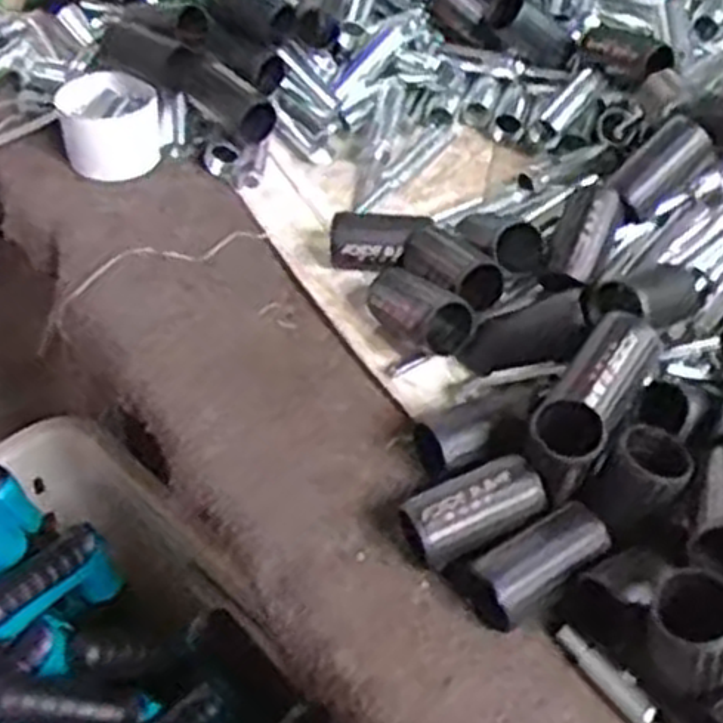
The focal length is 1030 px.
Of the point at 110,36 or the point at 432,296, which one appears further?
the point at 110,36

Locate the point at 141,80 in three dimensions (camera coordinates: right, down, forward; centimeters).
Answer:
(-15.4, -19.6, 71.6)

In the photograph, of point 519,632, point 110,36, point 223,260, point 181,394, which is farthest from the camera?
point 110,36

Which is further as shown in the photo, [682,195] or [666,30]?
[666,30]

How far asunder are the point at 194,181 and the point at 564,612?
402 mm

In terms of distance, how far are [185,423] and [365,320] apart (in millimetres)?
121

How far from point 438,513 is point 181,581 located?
1.571 ft

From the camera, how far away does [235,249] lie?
659mm

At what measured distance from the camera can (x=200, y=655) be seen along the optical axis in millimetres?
726

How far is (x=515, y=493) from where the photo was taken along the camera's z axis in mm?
475

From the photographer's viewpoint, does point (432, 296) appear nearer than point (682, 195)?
Yes

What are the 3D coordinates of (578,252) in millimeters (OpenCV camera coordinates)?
(124, -62, 588)

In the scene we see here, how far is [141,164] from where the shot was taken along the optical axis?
0.718 m

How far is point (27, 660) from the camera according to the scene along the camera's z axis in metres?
0.756

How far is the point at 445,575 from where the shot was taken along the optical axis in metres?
0.476

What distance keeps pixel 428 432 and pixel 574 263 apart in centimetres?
14.7

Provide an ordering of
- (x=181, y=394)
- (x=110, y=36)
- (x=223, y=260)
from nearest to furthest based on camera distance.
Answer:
(x=181, y=394)
(x=223, y=260)
(x=110, y=36)

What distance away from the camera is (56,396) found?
137.9 centimetres

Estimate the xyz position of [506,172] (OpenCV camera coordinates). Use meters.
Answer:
(0.105, -0.138, 0.748)

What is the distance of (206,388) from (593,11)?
451mm

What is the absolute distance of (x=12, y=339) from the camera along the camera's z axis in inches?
50.60

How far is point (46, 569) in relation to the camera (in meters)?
0.798

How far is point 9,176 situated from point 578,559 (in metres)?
0.504
